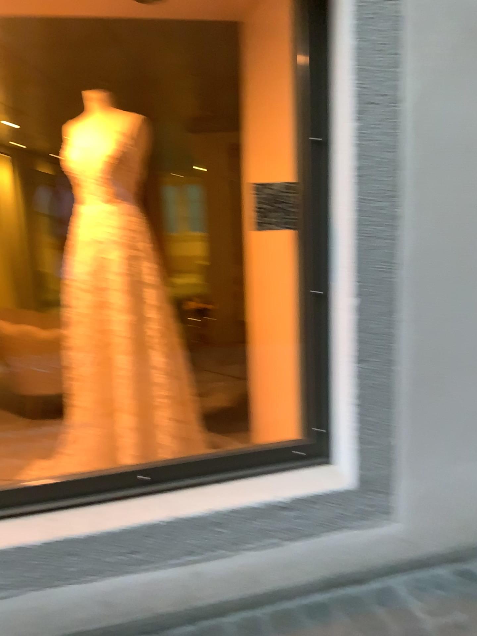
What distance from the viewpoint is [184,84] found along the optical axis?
171 inches

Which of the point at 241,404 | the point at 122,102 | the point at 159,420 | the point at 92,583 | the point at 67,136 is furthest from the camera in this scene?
the point at 122,102

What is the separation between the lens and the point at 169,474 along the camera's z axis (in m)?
1.72

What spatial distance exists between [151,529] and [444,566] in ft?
3.38

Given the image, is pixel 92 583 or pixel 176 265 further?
pixel 176 265

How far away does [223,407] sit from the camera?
353cm

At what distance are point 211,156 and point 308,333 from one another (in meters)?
3.26

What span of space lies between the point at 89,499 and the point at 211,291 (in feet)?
10.6

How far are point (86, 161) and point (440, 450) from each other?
1.74 meters

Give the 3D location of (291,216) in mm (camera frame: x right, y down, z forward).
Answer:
(176, -313, 1752)

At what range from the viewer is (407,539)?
1824 mm

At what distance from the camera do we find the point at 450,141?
64.2 inches

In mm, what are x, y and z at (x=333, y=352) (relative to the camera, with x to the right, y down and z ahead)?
(299, 131, 1661)

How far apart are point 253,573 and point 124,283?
1.23 meters

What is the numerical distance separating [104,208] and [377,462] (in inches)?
56.6

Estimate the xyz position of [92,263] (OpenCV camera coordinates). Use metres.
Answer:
(-0.60, -0.20, 2.20)

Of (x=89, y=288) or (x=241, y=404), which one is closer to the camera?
(x=89, y=288)

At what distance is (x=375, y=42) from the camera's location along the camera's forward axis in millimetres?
1515

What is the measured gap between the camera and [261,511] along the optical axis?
166 centimetres

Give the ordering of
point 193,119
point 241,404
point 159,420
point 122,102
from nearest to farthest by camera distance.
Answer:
1. point 159,420
2. point 241,404
3. point 122,102
4. point 193,119

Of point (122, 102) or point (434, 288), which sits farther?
point (122, 102)

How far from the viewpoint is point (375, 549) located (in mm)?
1791

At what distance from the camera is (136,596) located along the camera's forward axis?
1.58 meters
